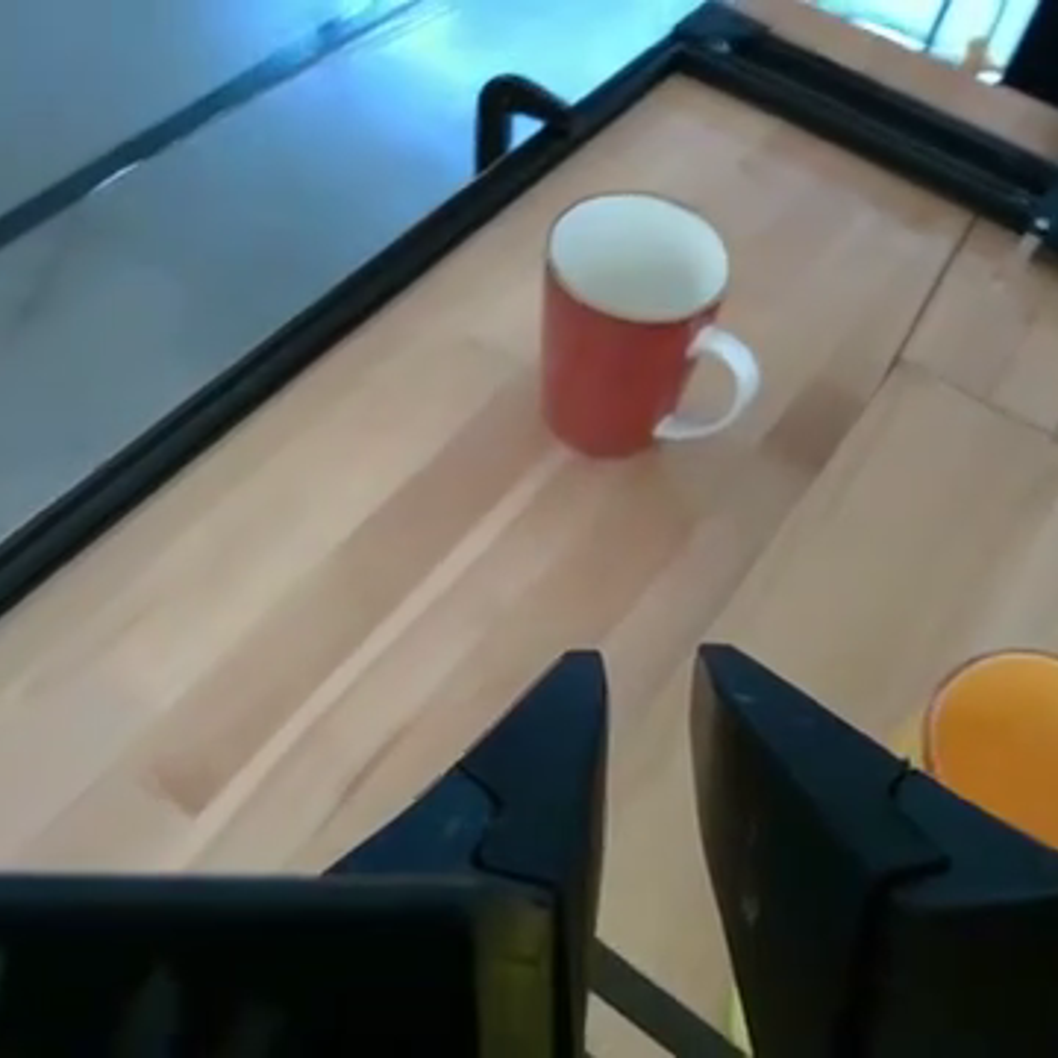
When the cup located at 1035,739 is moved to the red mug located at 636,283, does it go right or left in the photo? left
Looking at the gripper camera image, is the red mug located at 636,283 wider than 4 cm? yes
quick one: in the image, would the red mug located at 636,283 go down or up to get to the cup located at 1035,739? down
